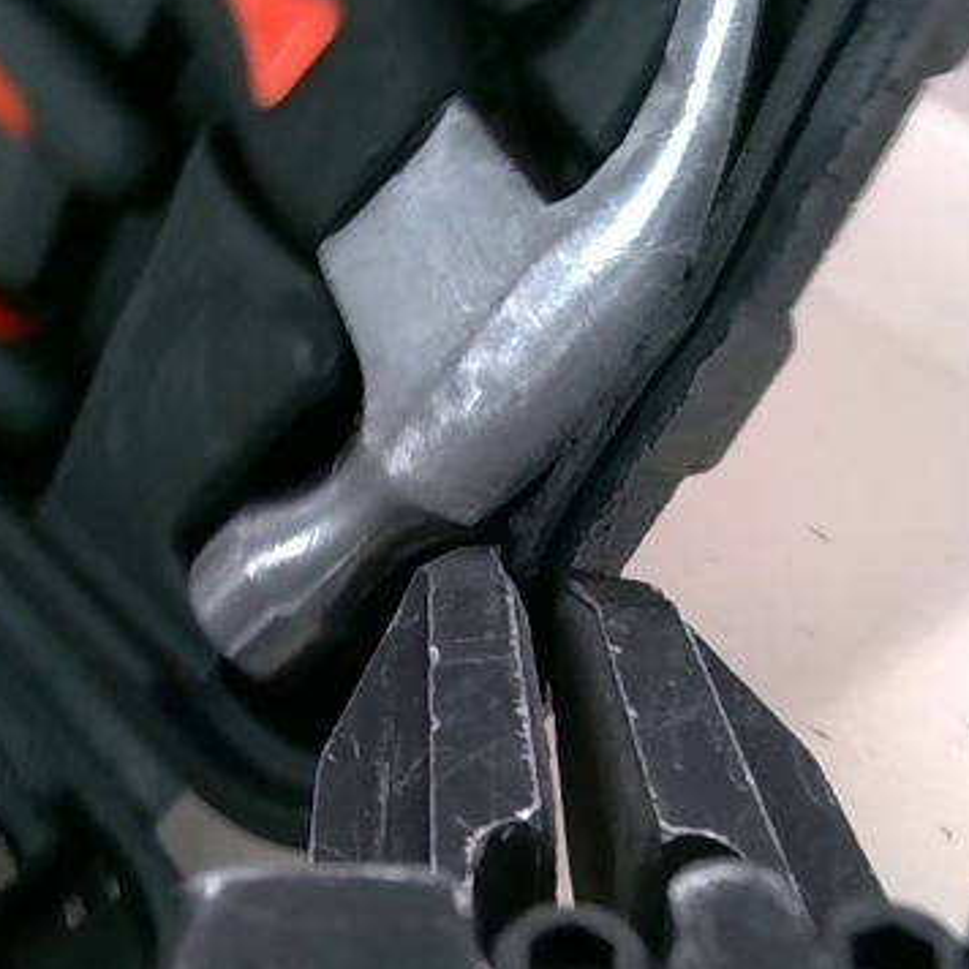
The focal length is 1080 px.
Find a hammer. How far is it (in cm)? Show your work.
Location: (494, 352)
Opposite edges: (202, 625), (763, 2)
Size in the image = sqrt((763 - 202)**2 + (625 - 2)**2) = 838 px
Physical size ~ 8.4 cm
Distance = focal length * physical size / size in the image = 1080 * 8.4 / 838 = 10.8 cm
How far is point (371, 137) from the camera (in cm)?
11.2
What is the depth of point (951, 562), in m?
0.16
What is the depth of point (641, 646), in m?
0.08
